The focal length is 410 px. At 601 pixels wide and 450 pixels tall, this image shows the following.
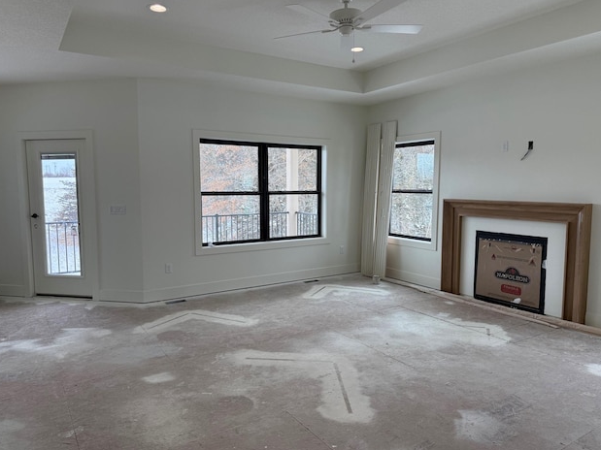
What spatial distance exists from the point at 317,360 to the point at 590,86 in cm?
380

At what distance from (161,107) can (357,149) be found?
3.13m

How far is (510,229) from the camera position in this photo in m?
4.90

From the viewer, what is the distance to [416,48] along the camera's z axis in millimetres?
4849

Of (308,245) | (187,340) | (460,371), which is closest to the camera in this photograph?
(460,371)

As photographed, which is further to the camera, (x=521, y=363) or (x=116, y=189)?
(x=116, y=189)

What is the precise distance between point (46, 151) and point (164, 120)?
156 centimetres

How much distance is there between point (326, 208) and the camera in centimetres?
649

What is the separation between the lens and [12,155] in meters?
5.13

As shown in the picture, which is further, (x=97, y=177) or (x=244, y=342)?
(x=97, y=177)

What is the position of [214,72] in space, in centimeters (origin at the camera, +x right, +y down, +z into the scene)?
(-98, -173, 466)

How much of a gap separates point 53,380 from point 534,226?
16.1 feet

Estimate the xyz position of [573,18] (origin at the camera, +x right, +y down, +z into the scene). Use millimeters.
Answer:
(2410, -1823, 3652)

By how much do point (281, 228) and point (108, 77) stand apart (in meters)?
3.01

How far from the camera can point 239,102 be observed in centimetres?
556

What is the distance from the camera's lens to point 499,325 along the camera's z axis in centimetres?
432

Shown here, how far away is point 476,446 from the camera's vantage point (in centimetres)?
234

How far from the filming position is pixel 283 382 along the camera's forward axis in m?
3.07

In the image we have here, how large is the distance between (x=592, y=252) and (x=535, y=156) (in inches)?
46.3

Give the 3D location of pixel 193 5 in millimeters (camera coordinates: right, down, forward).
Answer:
(-929, -1912, 3565)

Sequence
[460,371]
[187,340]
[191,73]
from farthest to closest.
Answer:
[191,73], [187,340], [460,371]

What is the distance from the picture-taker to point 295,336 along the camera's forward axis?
400 centimetres

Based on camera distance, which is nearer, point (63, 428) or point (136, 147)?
point (63, 428)
